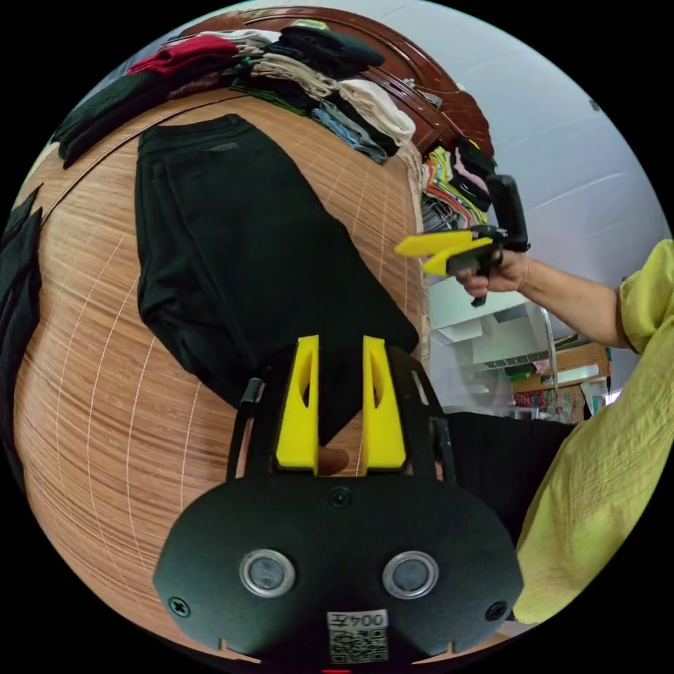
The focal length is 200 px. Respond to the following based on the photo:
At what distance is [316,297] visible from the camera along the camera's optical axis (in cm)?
23.7

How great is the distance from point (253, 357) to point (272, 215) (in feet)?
0.629

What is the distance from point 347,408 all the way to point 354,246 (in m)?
0.243

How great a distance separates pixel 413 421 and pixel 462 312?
4.304ft

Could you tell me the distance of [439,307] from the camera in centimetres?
129.4

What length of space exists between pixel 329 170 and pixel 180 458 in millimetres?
563

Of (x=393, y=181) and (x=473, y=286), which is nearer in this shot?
(x=473, y=286)

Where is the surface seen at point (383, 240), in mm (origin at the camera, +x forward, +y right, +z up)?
(372, 94, 211)

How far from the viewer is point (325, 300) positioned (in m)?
0.243

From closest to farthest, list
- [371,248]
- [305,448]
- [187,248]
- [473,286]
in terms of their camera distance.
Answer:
[305,448]
[187,248]
[473,286]
[371,248]

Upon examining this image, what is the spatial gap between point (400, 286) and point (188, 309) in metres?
0.341

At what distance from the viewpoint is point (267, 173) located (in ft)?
0.769

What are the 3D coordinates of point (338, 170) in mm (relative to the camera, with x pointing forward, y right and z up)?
(365, -1, 408)

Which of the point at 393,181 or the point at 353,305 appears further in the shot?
the point at 393,181

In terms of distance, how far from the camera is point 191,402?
0.158m

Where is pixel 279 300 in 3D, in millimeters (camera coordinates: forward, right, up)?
(210, -65, 46)

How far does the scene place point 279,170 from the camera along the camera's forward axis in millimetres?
247

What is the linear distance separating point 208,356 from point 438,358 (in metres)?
1.602

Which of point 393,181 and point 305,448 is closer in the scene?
point 305,448

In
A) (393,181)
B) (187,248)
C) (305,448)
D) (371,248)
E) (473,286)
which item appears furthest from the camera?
(393,181)

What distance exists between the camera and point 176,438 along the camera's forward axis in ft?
0.457

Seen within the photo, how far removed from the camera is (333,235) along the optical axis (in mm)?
274

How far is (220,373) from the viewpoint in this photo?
16.1 centimetres
